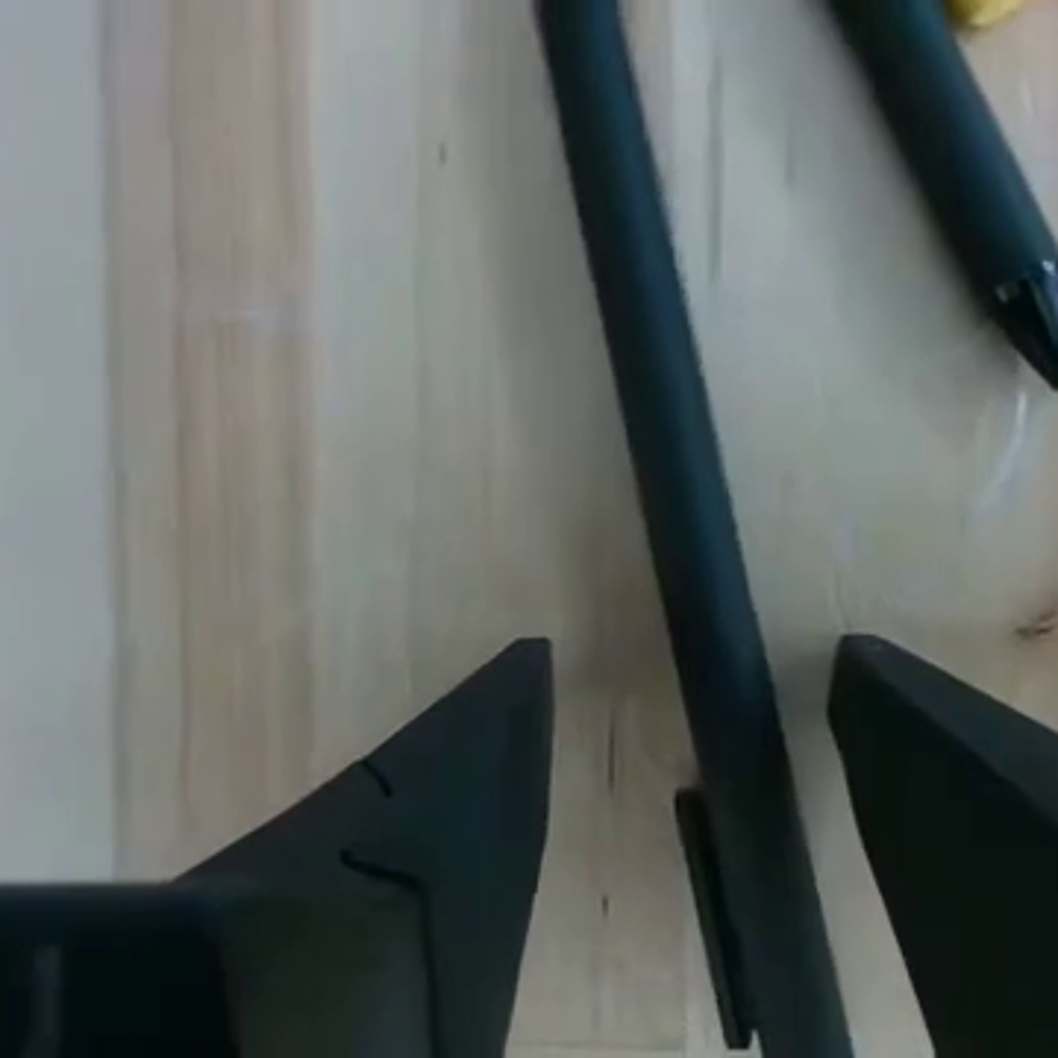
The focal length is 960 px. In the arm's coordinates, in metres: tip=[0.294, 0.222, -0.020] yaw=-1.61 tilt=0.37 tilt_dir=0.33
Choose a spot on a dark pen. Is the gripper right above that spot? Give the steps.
Dark pen: at (662, 501)
Where the gripper would land: (722, 694)
Error right in the image ≈ -0.007 m
Error up in the image ≈ 0.022 m
Image right, in the arm's axes = (cos(yaw), sin(yaw)) = (cos(-1.61), sin(-1.61)) = (-0.039, -0.999)
Image up, in the arm's axes = (-sin(yaw), cos(yaw)) = (0.999, -0.039)
Move = error right × image right + error up × image up = -0.007 × (-0.039, -0.999) + 0.022 × (0.999, -0.039) = (0.022, 0.006) m
New position = tip + move = (0.294, 0.222) + (0.022, 0.006) = (0.316, 0.228) m
Distance to move = √(0.022² + 0.006²) = 0.023 m
Lined up (within 0.02 m)? 0.023 ≥ 0.02, so no
